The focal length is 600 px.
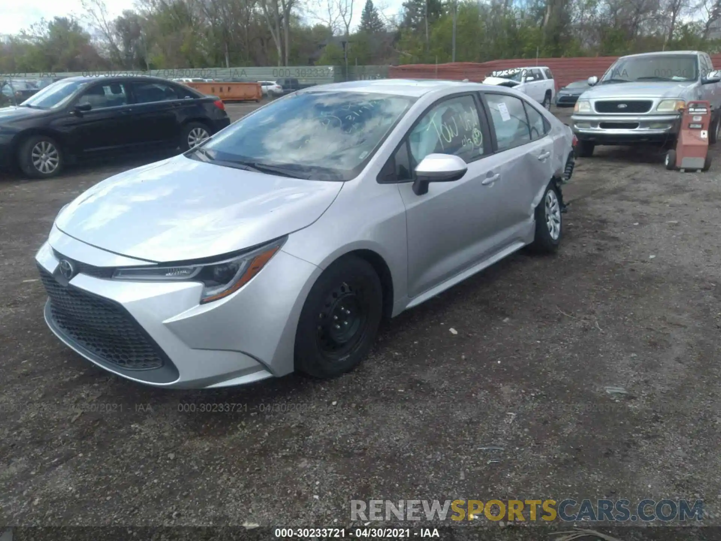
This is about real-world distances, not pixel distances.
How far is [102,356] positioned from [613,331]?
318cm

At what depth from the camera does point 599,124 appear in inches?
394

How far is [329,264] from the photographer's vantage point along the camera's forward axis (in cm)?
308

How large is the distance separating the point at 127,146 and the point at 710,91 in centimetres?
1019

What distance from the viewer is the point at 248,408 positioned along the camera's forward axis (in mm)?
3170

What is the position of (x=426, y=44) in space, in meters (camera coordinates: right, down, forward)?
(6.23, -21.48, 56.97)

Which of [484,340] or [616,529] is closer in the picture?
[616,529]

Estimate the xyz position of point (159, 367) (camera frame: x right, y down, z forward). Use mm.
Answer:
(-951, 460, 2838)

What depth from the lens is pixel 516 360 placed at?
3.67m

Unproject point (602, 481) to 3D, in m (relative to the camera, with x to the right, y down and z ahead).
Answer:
(1.06, 0.92, 2.62)

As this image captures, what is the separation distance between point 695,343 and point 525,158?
6.10 feet

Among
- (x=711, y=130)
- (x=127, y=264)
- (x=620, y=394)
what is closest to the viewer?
(x=127, y=264)

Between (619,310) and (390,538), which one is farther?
(619,310)

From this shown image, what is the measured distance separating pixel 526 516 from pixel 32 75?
1978 inches

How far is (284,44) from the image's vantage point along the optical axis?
66.8 metres

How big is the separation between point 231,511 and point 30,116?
8341mm

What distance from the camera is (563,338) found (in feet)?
13.0

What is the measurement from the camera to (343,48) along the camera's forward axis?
55.8 m

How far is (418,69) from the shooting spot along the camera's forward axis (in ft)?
116

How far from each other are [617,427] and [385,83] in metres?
2.87

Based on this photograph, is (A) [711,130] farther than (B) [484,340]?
Yes

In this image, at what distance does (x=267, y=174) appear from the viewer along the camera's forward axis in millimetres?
3566

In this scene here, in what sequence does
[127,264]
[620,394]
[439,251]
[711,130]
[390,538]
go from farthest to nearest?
[711,130]
[439,251]
[620,394]
[127,264]
[390,538]
